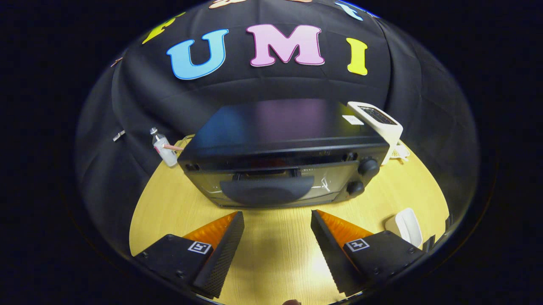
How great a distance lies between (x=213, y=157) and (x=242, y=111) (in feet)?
0.523

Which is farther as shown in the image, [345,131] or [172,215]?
[172,215]

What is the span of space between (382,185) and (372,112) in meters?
0.274

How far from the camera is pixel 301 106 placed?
0.278 meters

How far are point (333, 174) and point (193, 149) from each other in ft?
0.696

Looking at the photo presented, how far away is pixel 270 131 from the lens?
19.6 centimetres

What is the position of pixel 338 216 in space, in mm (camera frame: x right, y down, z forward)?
(139, 148, 262)

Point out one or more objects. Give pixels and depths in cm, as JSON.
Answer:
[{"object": "yellow wooden table", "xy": [178, 203], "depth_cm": 31.5}, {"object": "small white bottle", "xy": [163, 149], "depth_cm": 38.6}, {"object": "toaster oven", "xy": [280, 156], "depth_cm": 16.6}, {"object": "white pop-up toaster", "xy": [380, 122], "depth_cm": 30.1}]

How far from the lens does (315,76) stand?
560 mm

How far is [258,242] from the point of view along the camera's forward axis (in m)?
0.233

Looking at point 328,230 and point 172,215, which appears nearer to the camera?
point 328,230

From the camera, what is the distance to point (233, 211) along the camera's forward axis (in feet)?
0.964

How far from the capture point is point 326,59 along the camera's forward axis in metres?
0.492

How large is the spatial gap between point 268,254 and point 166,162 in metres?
0.508

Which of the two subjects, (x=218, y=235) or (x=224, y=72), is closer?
(x=218, y=235)

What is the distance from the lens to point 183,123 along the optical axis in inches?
25.02

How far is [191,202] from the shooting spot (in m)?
0.318

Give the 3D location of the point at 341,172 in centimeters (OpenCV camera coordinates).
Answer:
(9.7, 2.4, 18.9)
